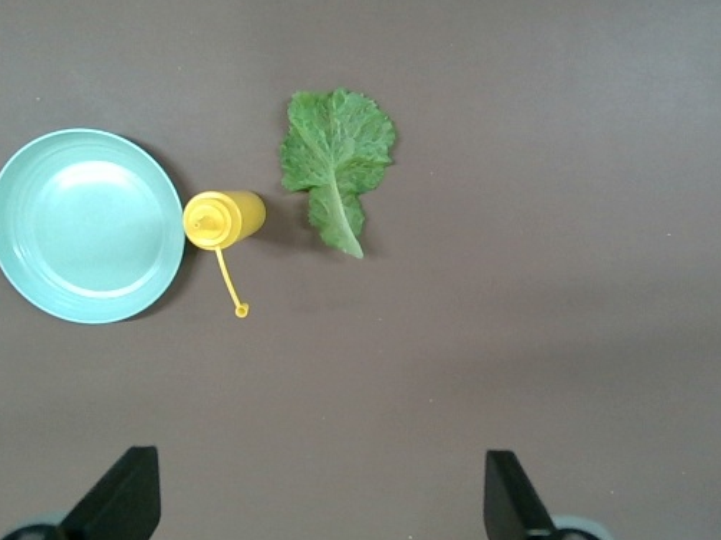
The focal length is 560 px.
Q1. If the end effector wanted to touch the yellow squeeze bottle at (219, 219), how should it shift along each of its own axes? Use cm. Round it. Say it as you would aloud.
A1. Ten centimetres to the left, then six centimetres up, then twenty-eight centimetres forward.

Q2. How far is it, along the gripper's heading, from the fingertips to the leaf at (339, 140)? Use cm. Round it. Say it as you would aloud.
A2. Forty-one centimetres.

